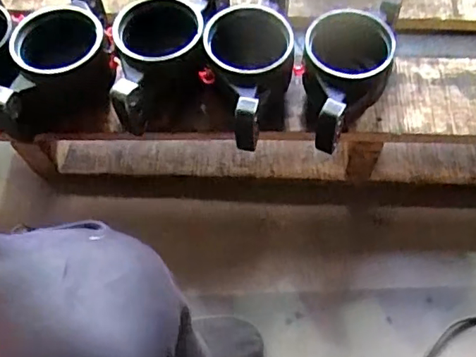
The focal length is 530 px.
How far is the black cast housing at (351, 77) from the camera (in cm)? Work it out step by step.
Opposite edges: (345, 8), (331, 154)
True span ≈ 19.6 cm
Span in the image = √((345 - 331)² + (154 - 8)²) = 147 px
Distance = focal length · true span / span in the image = 530 · 19.6 / 147 = 70.7 cm
